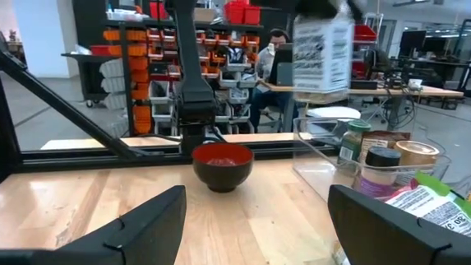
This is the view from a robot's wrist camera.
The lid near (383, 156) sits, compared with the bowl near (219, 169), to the right in the photo.
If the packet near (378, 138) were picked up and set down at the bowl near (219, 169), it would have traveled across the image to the left.
